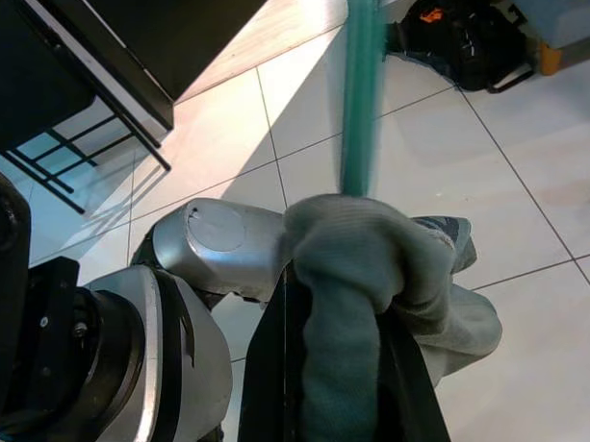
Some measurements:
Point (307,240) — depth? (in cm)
7.3 centimeters.

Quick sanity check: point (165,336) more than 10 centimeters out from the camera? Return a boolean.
True

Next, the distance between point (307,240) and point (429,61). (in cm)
120.2 centimeters.

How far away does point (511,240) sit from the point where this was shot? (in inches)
33.9 inches.

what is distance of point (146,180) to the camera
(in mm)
1382 millimeters.

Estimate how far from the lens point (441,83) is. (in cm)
111.5 centimeters.

